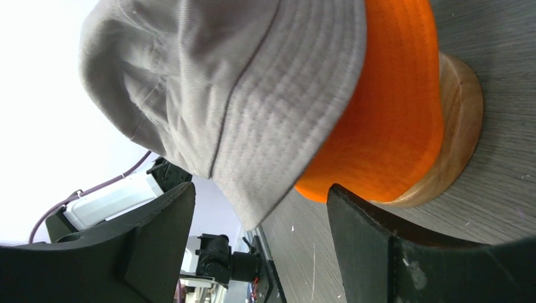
Q: If the grey hat located at (220, 78) should be pushed away from the orange hat located at (377, 154), do the fingers go on its right or left side in the camera image?
A: right
Q: If I exchange the positions of the orange hat located at (377, 154) and the grey hat located at (220, 78), which way does the grey hat located at (220, 78) travel in this photo, right or left?
A: right
